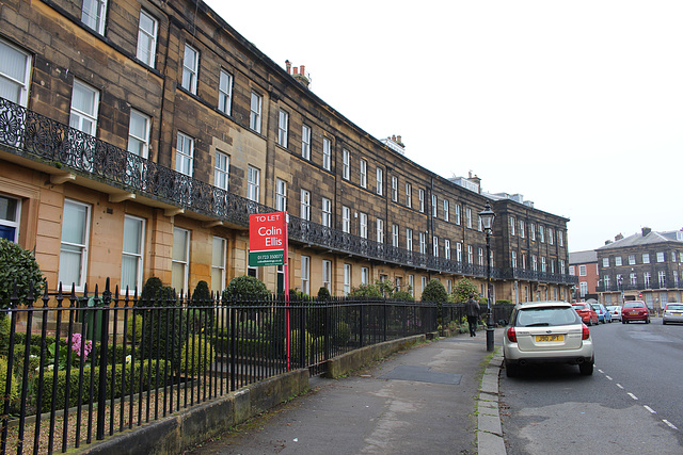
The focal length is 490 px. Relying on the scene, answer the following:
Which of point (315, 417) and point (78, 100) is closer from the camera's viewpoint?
point (315, 417)

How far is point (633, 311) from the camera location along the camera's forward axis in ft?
120

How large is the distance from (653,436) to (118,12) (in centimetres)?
1672

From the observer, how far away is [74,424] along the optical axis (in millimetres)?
5461

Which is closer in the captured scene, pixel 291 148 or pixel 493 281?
pixel 291 148

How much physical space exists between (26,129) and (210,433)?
9532 mm

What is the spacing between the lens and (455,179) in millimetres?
52250

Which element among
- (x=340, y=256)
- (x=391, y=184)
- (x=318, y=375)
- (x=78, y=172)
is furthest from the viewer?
(x=391, y=184)

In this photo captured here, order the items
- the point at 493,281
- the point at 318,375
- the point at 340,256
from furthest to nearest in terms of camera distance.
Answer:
the point at 493,281
the point at 340,256
the point at 318,375

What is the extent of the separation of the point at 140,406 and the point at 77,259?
10.1m

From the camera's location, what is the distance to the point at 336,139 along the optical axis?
28328 millimetres

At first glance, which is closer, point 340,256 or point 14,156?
point 14,156

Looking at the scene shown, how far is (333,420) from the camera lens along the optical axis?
6.67 m

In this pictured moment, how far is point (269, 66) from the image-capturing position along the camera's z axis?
22234 millimetres

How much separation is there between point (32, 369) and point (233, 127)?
47.9 ft

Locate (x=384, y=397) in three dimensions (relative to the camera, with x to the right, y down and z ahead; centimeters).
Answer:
(73, 287, 820)

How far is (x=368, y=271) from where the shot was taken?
30406 mm

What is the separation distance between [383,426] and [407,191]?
31.4 metres

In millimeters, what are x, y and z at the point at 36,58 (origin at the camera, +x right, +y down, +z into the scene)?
(-7781, -4333, 12469)

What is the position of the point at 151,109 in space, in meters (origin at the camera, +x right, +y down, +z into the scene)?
(-6.21, -3.86, 15.93)

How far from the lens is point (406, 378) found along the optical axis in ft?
33.1

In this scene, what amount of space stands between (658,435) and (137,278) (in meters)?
13.7

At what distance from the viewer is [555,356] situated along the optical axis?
32.6 ft
